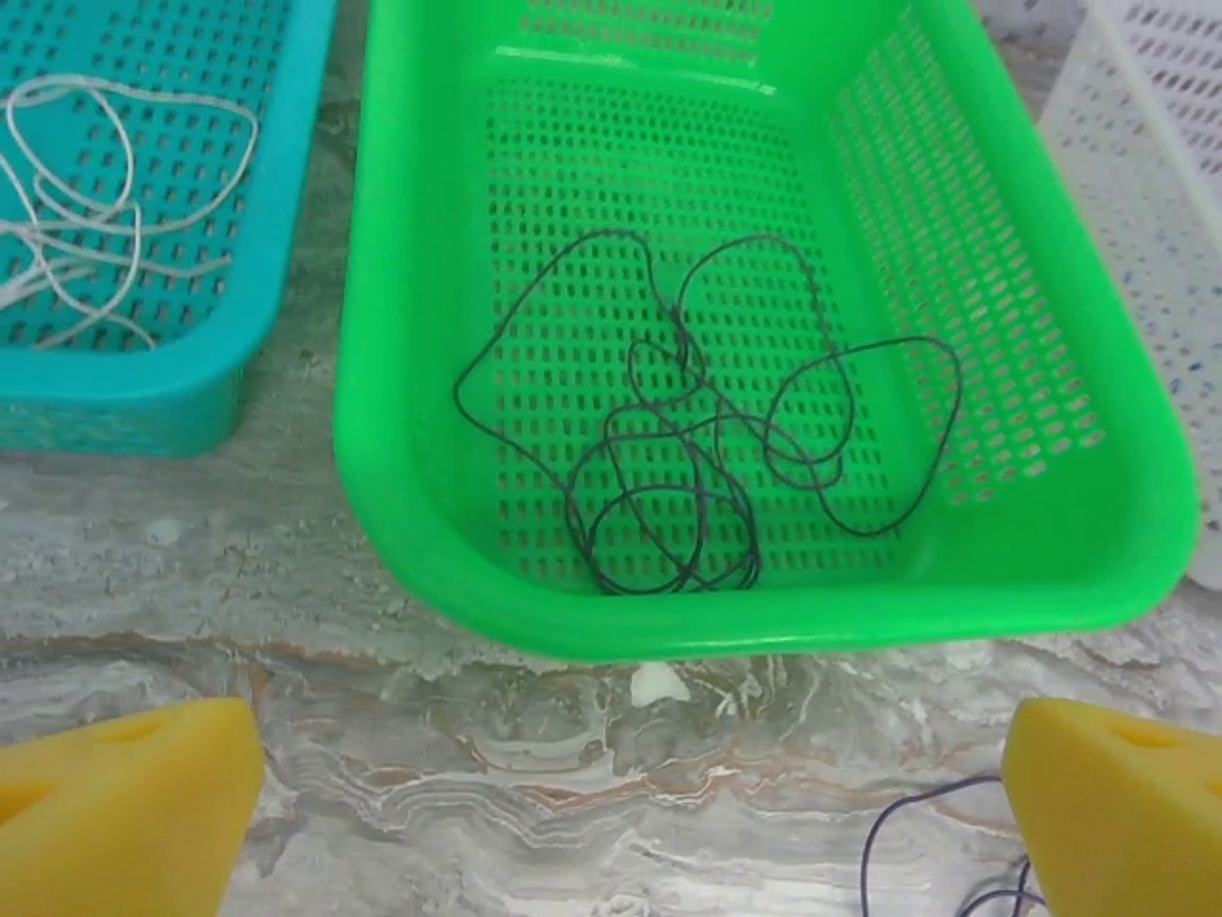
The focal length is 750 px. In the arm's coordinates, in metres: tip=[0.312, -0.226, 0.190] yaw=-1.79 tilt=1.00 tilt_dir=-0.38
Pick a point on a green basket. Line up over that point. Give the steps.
Green basket: at (382, 383)
Spot straight below the gripper: (500, 835)
Offset right in the image ≈ -0.048 m
Offset up in the image ≈ 0.096 m
Image right, in the arm's axes = (cos(yaw), sin(yaw)) = (cos(-1.79), sin(-1.79)) = (-0.217, -0.976)
Image up, in the arm's axes = (-sin(yaw), cos(yaw)) = (0.976, -0.217)
Move = offset right × image right + offset up × image up = -0.048 × (-0.217, -0.976) + 0.096 × (0.976, -0.217) = (0.104, 0.026) m
Target = tip + move = (0.312, -0.226) + (0.104, 0.026) = (0.416, -0.200) m
Distance to move = √(0.104² + 0.026²) = 0.107 m
Lined up to begin with (within 0.02 m)? 0.107 ≥ 0.02, so no
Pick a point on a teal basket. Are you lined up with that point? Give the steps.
Teal basket: at (287, 191)
Spot straight below the gripper: (500, 835)
Offset right in the image ≈ -0.081 m
Offset up in the image ≈ 0.146 m
Image right, in the arm's axes = (cos(yaw), sin(yaw)) = (cos(-1.79), sin(-1.79)) = (-0.217, -0.976)
Image up, in the arm's axes = (-sin(yaw), cos(yaw)) = (0.976, -0.217)
Move = offset right × image right + offset up × image up = -0.081 × (-0.217, -0.976) + 0.146 × (0.976, -0.217) = (0.160, 0.047) m
Target = tip + move = (0.312, -0.226) + (0.160, 0.047) = (0.472, -0.179) m
Distance to move = √(0.160² + 0.047²) = 0.167 m
Lined up (within 0.02 m)? 0.167 ≥ 0.02, so no
